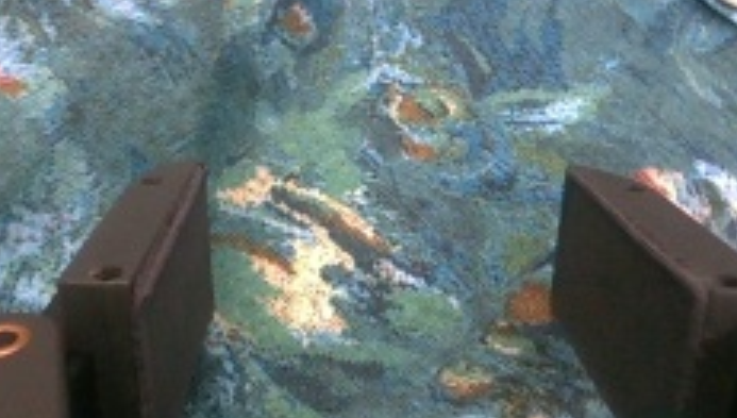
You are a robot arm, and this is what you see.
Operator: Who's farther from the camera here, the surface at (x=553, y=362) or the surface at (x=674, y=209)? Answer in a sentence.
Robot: Between the surface at (x=553, y=362) and the surface at (x=674, y=209), the one lying at greater depth is the surface at (x=553, y=362).
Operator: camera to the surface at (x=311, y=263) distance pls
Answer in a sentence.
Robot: Judging by eye, the surface at (x=311, y=263) is 11.3 cm from the camera.
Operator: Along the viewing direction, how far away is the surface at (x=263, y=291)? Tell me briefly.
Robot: The depth of the surface at (x=263, y=291) is 10.9 cm.
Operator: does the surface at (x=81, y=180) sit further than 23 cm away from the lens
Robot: No
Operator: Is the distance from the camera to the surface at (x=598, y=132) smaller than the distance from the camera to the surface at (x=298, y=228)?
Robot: No
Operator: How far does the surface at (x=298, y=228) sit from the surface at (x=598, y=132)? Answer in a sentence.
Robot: distance from the surface at (x=598, y=132) to the surface at (x=298, y=228) is roughly 6.4 cm
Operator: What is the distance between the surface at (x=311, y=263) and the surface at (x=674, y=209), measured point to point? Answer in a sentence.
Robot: The surface at (x=311, y=263) and the surface at (x=674, y=209) sit about 5.4 cm from each other.
